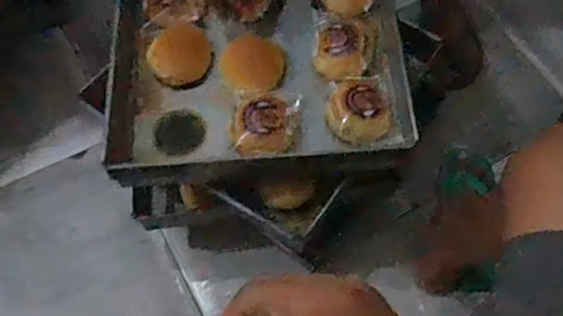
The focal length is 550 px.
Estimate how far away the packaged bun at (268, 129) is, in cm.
77.6
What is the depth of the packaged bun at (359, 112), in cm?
78.4
